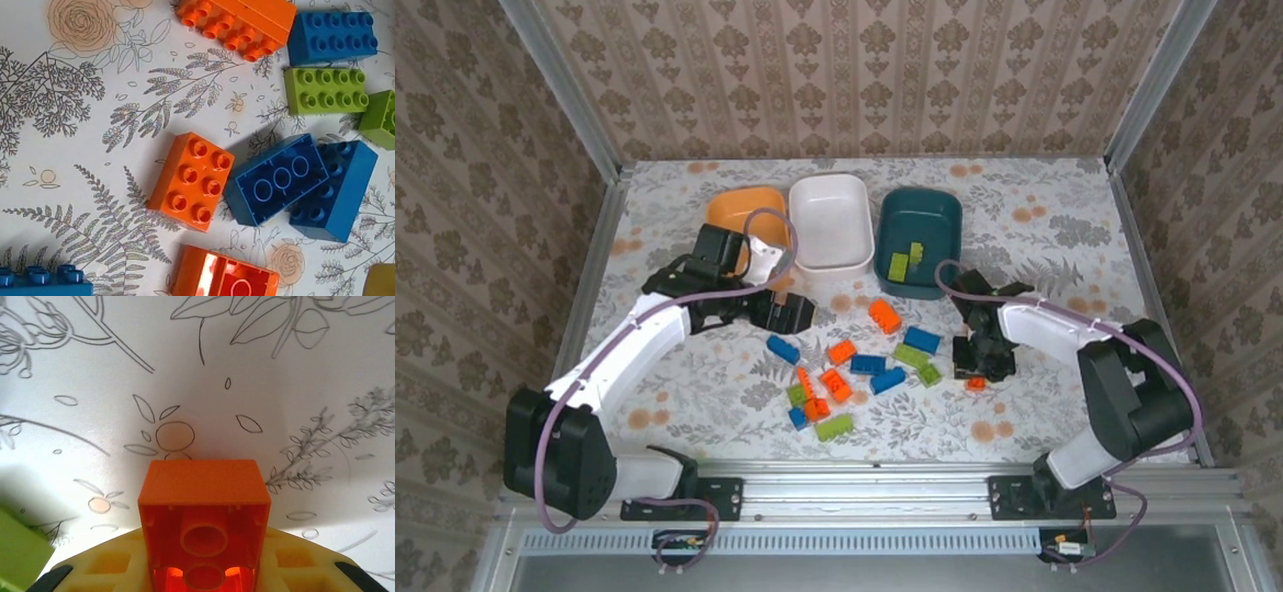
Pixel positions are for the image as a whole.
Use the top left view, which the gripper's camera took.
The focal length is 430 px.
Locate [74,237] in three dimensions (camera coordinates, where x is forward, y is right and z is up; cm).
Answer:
(22.3, -6.6, -4.8)

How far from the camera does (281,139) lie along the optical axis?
11.65 inches

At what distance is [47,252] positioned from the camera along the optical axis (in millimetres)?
216

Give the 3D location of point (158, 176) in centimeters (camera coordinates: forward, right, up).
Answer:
(25.0, -2.3, -1.7)

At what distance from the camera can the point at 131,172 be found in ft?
0.79

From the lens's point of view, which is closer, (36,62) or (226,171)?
(36,62)

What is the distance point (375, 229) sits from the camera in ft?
1.08

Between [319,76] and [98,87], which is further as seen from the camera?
[319,76]

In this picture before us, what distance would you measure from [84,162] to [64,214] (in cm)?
2.9

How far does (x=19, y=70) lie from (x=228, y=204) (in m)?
0.15

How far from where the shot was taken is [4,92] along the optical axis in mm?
211

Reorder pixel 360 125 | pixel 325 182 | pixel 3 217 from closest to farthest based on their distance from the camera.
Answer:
pixel 3 217, pixel 325 182, pixel 360 125

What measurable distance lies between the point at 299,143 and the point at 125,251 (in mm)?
128

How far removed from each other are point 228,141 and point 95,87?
9.2 cm

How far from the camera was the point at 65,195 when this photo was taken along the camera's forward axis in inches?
8.77

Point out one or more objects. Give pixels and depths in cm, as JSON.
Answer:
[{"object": "blue brick", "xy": [332, 38], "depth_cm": 29.9}, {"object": "long orange brick", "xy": [235, 8], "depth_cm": 24.9}, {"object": "lime green brick", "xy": [326, 90], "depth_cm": 30.7}]

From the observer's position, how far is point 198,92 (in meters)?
0.27

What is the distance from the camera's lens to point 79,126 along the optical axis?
230 mm
